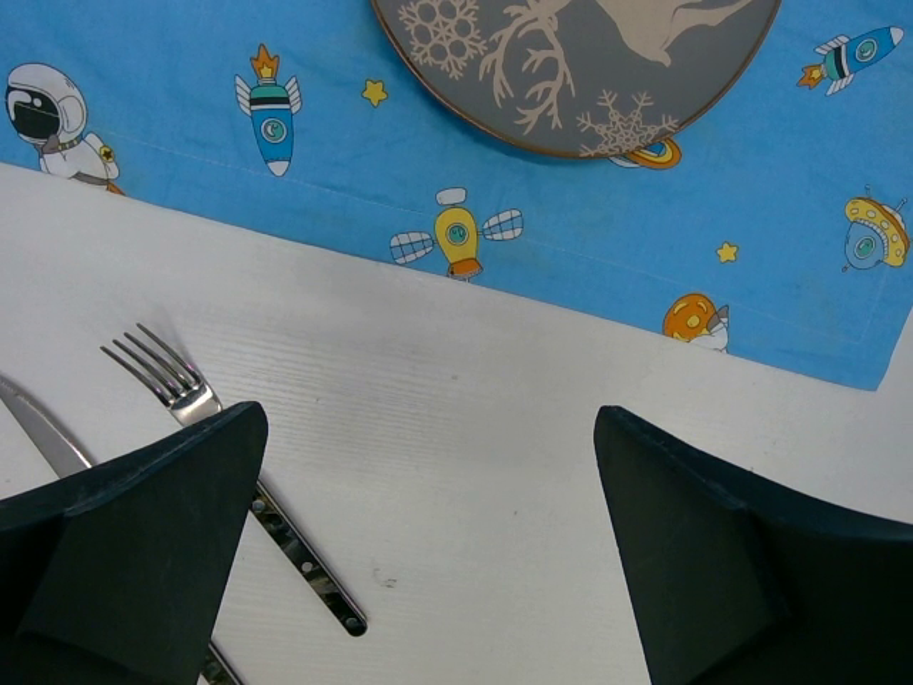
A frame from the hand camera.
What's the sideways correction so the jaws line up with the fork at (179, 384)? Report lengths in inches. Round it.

Left 5 inches

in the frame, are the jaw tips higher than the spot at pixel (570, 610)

Yes

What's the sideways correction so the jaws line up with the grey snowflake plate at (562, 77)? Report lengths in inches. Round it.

Right 2 inches

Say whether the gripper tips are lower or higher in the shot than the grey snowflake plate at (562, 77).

Lower

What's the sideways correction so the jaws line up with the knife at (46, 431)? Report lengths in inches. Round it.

Left 8 inches

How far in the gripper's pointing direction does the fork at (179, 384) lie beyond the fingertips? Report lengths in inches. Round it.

3 inches

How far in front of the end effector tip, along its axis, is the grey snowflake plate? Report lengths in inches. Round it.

8 inches

